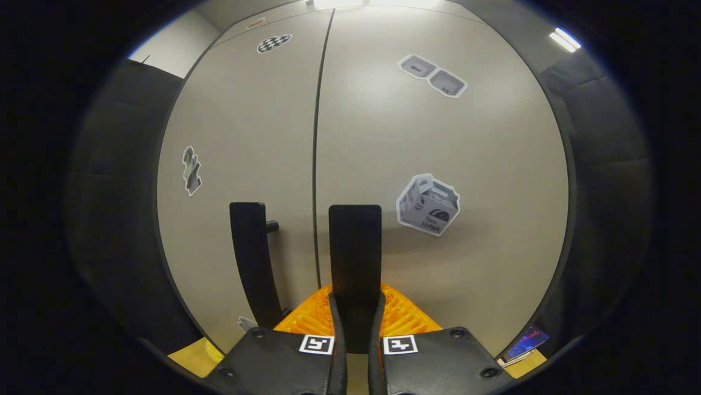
What is the distance between the camera and pixel x=202, y=208? In centimetres, please. Tell me briefly.
About 16.1 cm.
What's the length of the vector from pixel x=202, y=208 to the shoe cabinet at x=454, y=159? In centimetres, please. Tell me briefly.
Approximately 23.8 cm.
Along the viewing direction, how far away is the shoe cabinet at x=454, y=159? In centimetres, please. Tell me briefly.
The shoe cabinet at x=454, y=159 sits about 12.9 cm away.
What's the camera's distance to pixel x=431, y=218? In centimetres, please. Tell me briefly.
Approximately 13.1 cm.
Depth check: is pixel x=286, y=255 in front of pixel x=354, y=283 from the camera's point of view?
no
From the camera's point of view, is pixel x=284, y=76 or pixel x=460, y=153 farther away? Tell me briefly.
Probably pixel x=284, y=76.
